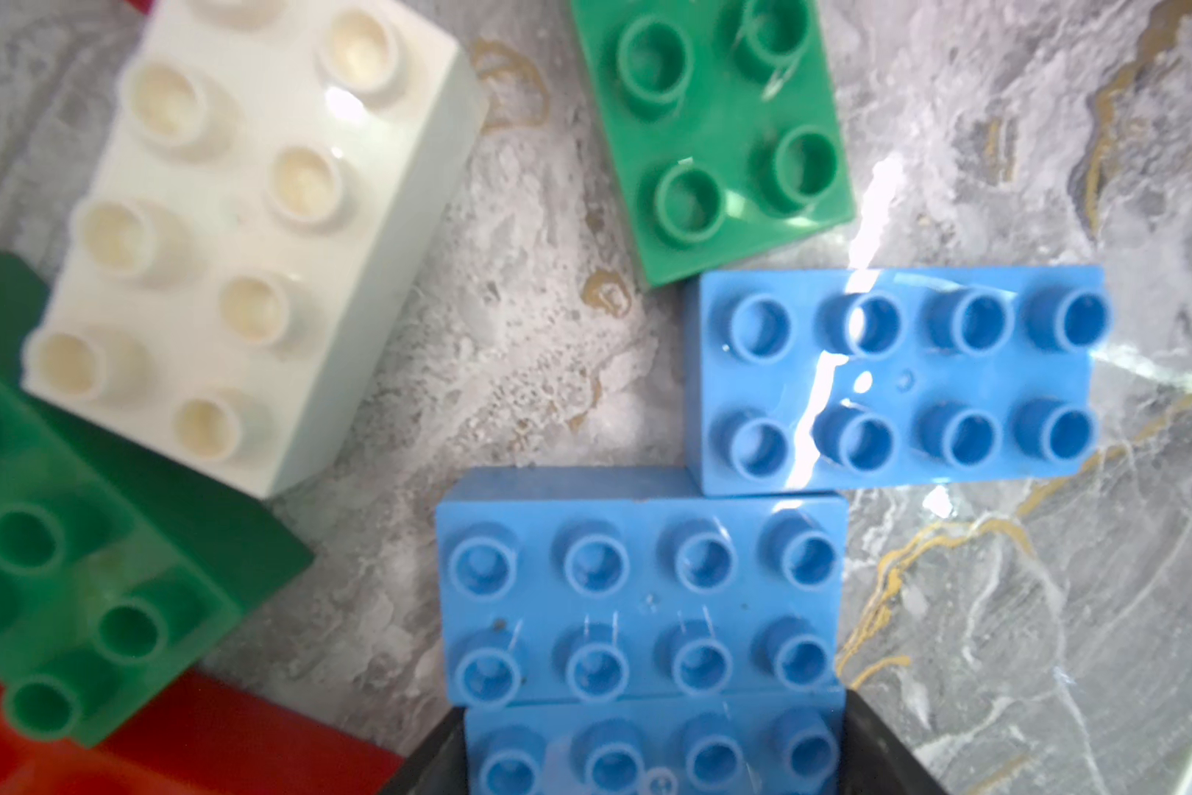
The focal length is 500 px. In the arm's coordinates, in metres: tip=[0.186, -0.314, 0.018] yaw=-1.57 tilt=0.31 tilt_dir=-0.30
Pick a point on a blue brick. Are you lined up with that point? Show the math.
Blue brick: pixel (655, 789)
Going straight down, the gripper lands at: (660, 714)
Error right in the image ≈ -0.002 m
Error up in the image ≈ -0.002 m
Image right, in the arm's axes = (cos(yaw), sin(yaw)) = (cos(-1.57), sin(-1.57)) = (0.001, -1.000)
Image up, in the arm's axes = (-sin(yaw), cos(yaw)) = (1.000, 0.001)
Move = error right × image right + error up × image up = -0.002 × (0.001, -1.000) + (-0.002) × (1.000, 0.001) = (-0.002, 0.002) m
Target = tip + move = (0.186, -0.314) + (-0.002, 0.002) = (0.184, -0.312) m
Length of the move = √((-0.002)² + 0.002²) = 0.003 m
Lined up (within 0.02 m)? 0.003 < 0.02, so yes
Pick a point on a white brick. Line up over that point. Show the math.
White brick: pixel (251, 237)
Going straight down, the gripper lands at: (660, 714)
Error right in the image ≈ -0.054 m
Error up in the image ≈ 0.078 m
Image right, in the arm's axes = (cos(yaw), sin(yaw)) = (cos(-1.57), sin(-1.57)) = (0.001, -1.000)
Image up, in the arm's axes = (-sin(yaw), cos(yaw)) = (1.000, 0.001)
Move = error right × image right + error up × image up = -0.054 × (0.001, -1.000) + 0.078 × (1.000, 0.001) = (0.078, 0.054) m
Target = tip + move = (0.186, -0.314) + (0.078, 0.054) = (0.264, -0.260) m
Length of the move = √(0.078² + 0.054²) = 0.095 m
Lined up to begin with (within 0.02 m)? 0.095 ≥ 0.02, so no
